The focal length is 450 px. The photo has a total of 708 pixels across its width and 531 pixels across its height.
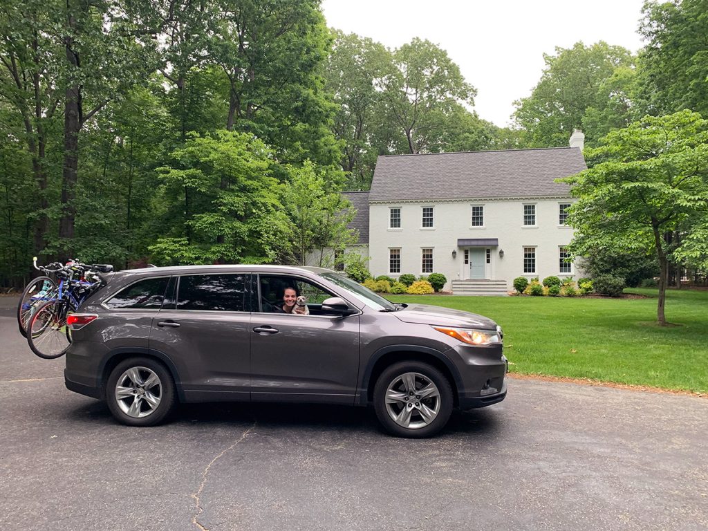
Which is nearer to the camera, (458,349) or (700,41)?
(458,349)

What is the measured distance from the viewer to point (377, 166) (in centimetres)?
3500

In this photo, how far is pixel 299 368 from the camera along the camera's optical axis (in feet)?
15.6

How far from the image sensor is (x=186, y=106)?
22.8m

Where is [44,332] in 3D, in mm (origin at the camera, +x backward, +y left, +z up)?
(-6875, 4705, -1025)

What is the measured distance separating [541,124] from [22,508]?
54.1 m

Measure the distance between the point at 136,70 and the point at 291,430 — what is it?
64.7 ft

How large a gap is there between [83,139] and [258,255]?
10344 millimetres

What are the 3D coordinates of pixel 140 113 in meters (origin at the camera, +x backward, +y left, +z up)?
(-23.97, 11.35, 8.05)

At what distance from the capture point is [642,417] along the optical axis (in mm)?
5441

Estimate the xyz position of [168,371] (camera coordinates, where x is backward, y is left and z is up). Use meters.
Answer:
(-4.99, 2.05, -1.17)

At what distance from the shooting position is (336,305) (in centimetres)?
477

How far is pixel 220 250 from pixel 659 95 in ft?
75.5

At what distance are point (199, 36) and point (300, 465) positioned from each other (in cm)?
2294

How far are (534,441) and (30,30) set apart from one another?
73.2 feet

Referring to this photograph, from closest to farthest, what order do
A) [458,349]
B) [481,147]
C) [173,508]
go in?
[173,508], [458,349], [481,147]

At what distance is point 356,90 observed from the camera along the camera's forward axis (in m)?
47.3

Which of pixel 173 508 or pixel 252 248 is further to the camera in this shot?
pixel 252 248

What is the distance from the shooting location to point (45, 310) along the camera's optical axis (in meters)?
6.88

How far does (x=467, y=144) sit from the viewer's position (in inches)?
1855

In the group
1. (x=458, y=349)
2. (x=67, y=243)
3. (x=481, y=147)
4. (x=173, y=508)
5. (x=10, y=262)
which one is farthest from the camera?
(x=481, y=147)

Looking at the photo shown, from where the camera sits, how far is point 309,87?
86.0 ft

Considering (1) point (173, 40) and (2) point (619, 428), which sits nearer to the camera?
(2) point (619, 428)
